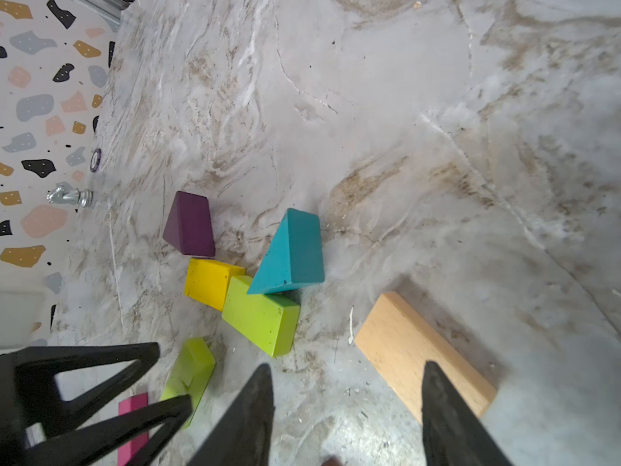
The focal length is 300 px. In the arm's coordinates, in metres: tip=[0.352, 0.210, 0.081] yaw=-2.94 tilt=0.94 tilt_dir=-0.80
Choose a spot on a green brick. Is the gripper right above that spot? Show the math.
Green brick: pixel (192, 370)
Spot straight below the gripper: (416, 357)
Gap right in the image ≈ -0.182 m
Gap up in the image ≈ -0.026 m
Image right, in the arm's axes = (cos(yaw), sin(yaw)) = (cos(-2.94), sin(-2.94)) = (-0.980, -0.200)
Image up, in the arm's axes = (-sin(yaw), cos(yaw)) = (0.200, -0.980)
Move = gap right × image right + gap up × image up = -0.182 × (-0.980, -0.200) + (-0.026) × (0.200, -0.980) = (0.173, 0.062) m
Goal = tip + move = (0.352, 0.210) + (0.173, 0.062) = (0.525, 0.272) m
Distance to move = √(0.173² + 0.062²) = 0.184 m
Lined up (within 0.02 m)? 0.184 ≥ 0.02, so no
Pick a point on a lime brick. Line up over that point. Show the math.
Lime brick: pixel (264, 316)
Spot straight below the gripper: (416, 357)
Gap right in the image ≈ -0.102 m
Gap up in the image ≈ 0.013 m
Image right, in the arm's axes = (cos(yaw), sin(yaw)) = (cos(-2.94), sin(-2.94)) = (-0.980, -0.200)
Image up, in the arm's axes = (-sin(yaw), cos(yaw)) = (0.200, -0.980)
Move = gap right × image right + gap up × image up = -0.102 × (-0.980, -0.200) + 0.013 × (0.200, -0.980) = (0.103, 0.008) m
Goal = tip + move = (0.352, 0.210) + (0.103, 0.008) = (0.455, 0.218) m
Distance to move = √(0.103² + 0.008²) = 0.103 m
Lined up already (within 0.02 m)? 0.103 ≥ 0.02, so no
